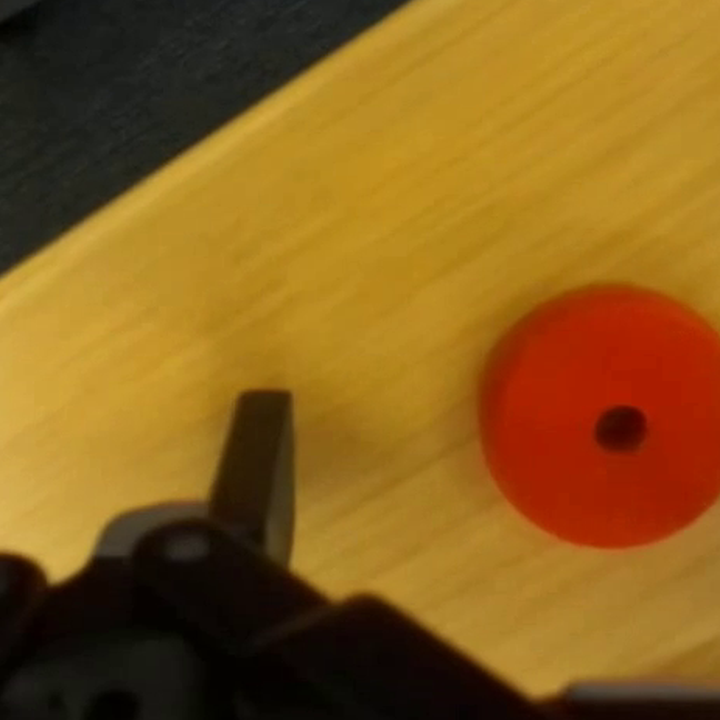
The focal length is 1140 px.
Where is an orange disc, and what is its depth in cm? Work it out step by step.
Location: (613, 398)
Endpoints: (614, 286), (614, 546)
Apparent size = 546 - 286 = 260 px
Actual size ≈ 3.7 cm
Depth = focal length · actual size / apparent size = 1140 · 3.7 / 260 = 16.2 cm
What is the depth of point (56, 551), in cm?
16.6
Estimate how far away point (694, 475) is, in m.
0.158
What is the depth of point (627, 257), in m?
0.162
